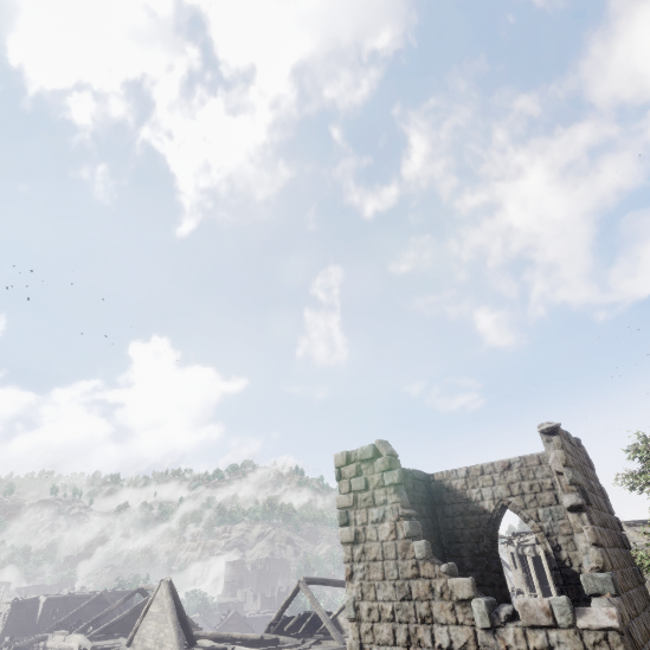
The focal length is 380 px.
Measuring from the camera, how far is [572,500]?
9.17 metres

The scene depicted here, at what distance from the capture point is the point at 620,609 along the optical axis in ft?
24.4

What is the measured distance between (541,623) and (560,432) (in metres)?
4.68

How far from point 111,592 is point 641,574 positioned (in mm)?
51810

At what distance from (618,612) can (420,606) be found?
3.87m

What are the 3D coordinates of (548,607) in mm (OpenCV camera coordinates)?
(4310, 5518, 7682)

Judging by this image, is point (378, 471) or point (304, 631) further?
point (304, 631)

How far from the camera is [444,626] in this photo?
8.68 metres

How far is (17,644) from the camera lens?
30538 millimetres

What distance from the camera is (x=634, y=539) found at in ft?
69.3

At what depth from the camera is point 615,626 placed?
7.03m

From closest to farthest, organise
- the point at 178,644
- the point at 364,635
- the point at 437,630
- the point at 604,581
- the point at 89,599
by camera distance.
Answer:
1. the point at 604,581
2. the point at 437,630
3. the point at 364,635
4. the point at 178,644
5. the point at 89,599

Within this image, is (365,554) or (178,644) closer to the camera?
(365,554)

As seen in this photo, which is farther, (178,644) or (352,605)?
(178,644)

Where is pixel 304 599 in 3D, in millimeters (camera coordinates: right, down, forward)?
(-3585, 47015, 66263)

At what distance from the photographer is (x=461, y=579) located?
877 centimetres

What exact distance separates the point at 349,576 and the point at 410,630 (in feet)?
6.36

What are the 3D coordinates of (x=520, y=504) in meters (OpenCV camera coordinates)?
(6.65, 6.23, 13.41)

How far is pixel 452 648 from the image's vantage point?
333 inches

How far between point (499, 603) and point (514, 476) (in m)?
3.90

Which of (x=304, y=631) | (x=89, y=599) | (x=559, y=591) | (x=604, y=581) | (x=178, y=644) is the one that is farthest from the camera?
(x=89, y=599)

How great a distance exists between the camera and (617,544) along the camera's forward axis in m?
10.4

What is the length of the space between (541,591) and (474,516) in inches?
572
